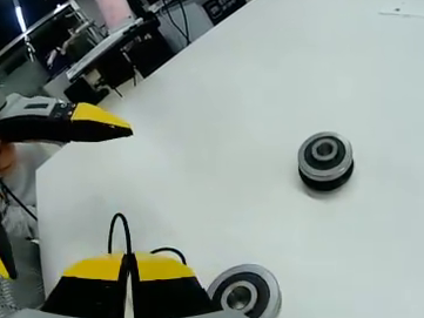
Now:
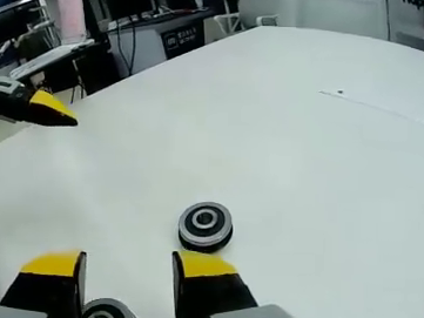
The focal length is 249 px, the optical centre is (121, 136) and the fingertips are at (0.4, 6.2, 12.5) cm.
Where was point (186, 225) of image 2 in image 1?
[306, 160]
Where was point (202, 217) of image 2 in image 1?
[322, 149]
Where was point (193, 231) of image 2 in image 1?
[315, 165]
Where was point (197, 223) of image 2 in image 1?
[318, 156]
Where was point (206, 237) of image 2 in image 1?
[329, 170]
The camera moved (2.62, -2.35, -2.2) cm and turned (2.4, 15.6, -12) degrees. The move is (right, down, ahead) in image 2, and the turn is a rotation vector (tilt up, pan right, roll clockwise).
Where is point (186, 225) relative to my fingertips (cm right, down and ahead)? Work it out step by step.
Same point in image 1: (306, 160)
Lens distortion: too large to triangulate
Depth by eye ≈ 17.7 cm
Right of the camera ≈ 4.9 cm
Down from the camera ≈ 6.8 cm
From the fingertips = (right, down, depth) - fingertips = (4.9, 6.8, 17.7) - (0.4, 6.2, 12.5) = (4.5, 0.6, 5.2) cm
If I closed now, would that point be between the fingertips? no
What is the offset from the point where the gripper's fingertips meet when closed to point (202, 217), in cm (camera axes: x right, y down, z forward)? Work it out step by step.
Same point in image 1: (322, 149)
Lens distortion: too large to triangulate
Depth by eye ≈ 17.7 cm
Right of the camera ≈ 6.2 cm
Down from the camera ≈ 6.3 cm
From the fingertips = (right, down, depth) - fingertips = (6.2, 6.3, 17.7) - (0.4, 6.2, 12.5) = (5.8, 0.1, 5.2) cm
If I closed now, would that point be between the fingertips? no
